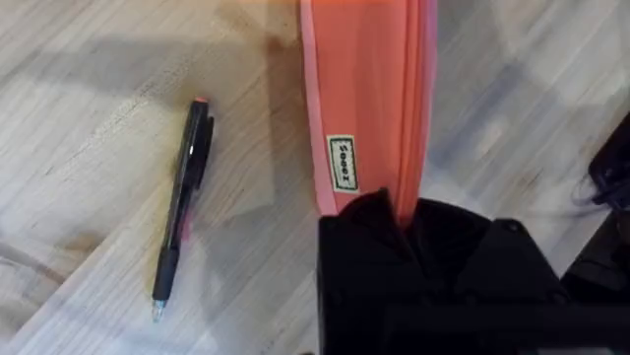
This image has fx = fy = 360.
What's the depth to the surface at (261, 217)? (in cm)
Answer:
Close to 25.3 cm.
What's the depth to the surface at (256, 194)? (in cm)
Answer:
Close to 24.9 cm.
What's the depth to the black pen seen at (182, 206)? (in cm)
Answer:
Close to 22.5 cm.
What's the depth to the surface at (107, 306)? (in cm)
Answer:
Close to 22.6 cm.
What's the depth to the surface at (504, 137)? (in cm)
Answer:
Close to 32.2 cm.
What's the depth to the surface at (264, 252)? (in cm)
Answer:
Close to 25.7 cm.
